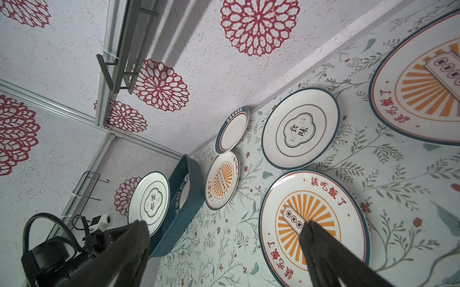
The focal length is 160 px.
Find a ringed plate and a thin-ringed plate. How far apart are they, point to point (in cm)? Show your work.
Ringed plate: at (414, 88), depth ≈ 22.5 cm
Thin-ringed plate: at (305, 195), depth ≈ 28.7 cm
Gap across the image ≈ 20.3 cm
Depth gap = 28.7 - 22.5 = 6.2 cm
Total distance = √(gap across the image² + depth gap²) = √(20.3² + 6.2²) = 21.2 cm
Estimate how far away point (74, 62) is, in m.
0.496
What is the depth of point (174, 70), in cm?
49.3
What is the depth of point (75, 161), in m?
0.656
